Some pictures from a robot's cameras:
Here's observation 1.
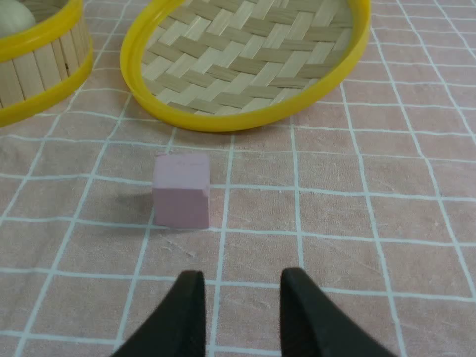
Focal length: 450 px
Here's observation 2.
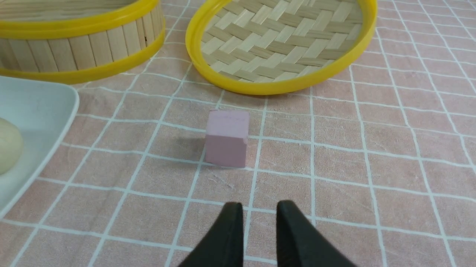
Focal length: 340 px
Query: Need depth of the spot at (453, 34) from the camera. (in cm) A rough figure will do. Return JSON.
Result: {"estimate_cm": 50}
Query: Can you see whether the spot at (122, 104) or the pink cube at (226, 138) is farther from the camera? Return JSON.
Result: {"estimate": "spot at (122, 104)"}
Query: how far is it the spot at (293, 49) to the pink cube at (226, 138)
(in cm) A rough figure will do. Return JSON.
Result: {"estimate_cm": 18}
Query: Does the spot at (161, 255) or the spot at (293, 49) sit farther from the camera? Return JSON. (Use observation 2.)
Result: {"estimate": "spot at (293, 49)"}
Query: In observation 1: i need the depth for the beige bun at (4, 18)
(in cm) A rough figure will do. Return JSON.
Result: {"estimate_cm": 37}
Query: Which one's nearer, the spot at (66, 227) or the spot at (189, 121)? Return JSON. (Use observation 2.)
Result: {"estimate": "spot at (66, 227)"}
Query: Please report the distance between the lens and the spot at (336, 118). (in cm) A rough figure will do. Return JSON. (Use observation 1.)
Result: {"estimate_cm": 38}
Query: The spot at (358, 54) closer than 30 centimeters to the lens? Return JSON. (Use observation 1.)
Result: {"estimate": false}
